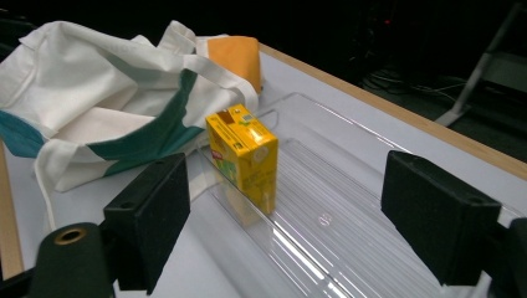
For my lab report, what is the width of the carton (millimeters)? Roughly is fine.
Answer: 89 millimeters
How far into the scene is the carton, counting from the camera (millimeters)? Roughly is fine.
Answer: 224 millimeters
